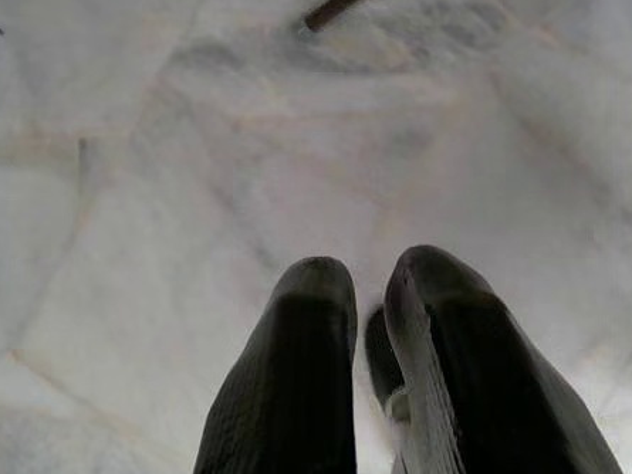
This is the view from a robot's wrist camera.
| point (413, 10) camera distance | 66.3 cm. |
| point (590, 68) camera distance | 63.3 cm. |
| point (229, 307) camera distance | 68.6 cm. |
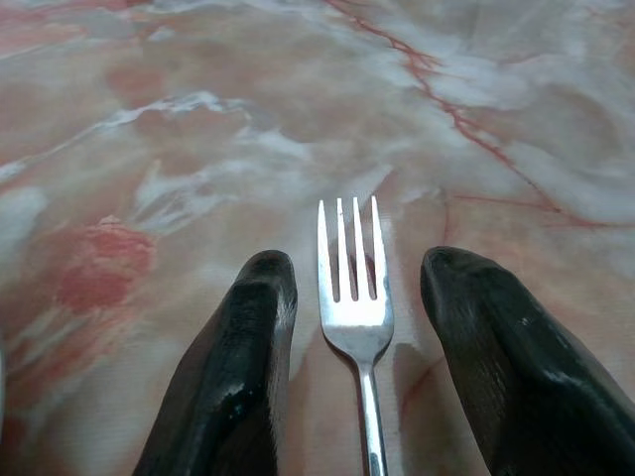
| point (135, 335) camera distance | 12.6 cm. |
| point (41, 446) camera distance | 10.6 cm. |
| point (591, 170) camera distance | 16.9 cm. |
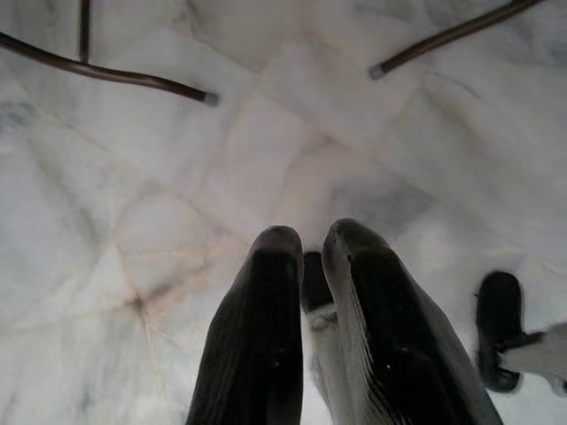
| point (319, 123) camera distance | 69.0 cm. |
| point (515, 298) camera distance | 60.6 cm. |
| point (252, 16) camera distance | 77.0 cm. |
